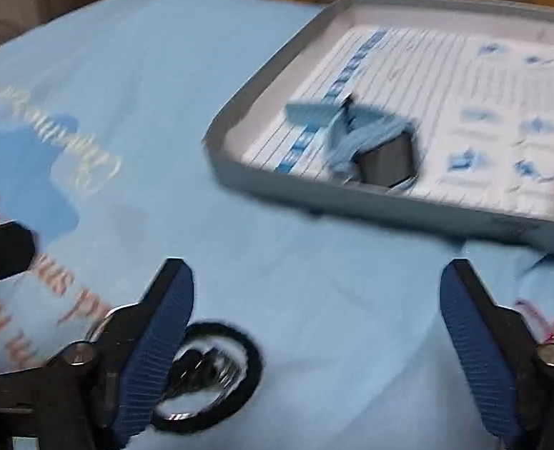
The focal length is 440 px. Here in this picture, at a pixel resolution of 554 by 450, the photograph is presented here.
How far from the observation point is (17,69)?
1.319 feet

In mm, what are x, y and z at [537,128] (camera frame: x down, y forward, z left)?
(-57, 244, -168)

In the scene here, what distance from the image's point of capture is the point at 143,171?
0.958 feet

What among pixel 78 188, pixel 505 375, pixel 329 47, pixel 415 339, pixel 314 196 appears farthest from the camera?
pixel 329 47

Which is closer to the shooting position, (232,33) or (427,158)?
(427,158)

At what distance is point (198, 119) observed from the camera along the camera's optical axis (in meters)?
0.326

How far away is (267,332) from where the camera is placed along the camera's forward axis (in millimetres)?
182

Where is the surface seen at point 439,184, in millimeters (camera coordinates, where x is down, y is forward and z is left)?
(-21, 237, -92)

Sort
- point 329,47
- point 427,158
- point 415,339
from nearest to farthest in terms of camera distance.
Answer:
point 415,339 → point 427,158 → point 329,47

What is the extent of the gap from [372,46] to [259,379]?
30.5 centimetres

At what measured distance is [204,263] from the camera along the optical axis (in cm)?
22.5

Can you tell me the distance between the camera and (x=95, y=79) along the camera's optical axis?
1.189 ft

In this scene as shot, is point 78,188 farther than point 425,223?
Yes

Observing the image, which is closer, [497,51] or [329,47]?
[497,51]

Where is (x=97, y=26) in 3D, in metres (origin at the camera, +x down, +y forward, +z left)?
(-0.214, 0.432, 0.208)

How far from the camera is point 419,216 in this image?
20.3 centimetres

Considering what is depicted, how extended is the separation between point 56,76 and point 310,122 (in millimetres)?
251

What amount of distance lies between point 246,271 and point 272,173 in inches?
2.14

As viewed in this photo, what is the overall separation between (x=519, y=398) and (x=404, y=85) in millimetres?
279

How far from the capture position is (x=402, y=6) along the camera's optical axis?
365 mm

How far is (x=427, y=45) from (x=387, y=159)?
18.1 cm

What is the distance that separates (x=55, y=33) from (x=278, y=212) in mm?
429

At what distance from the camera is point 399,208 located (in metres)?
0.205
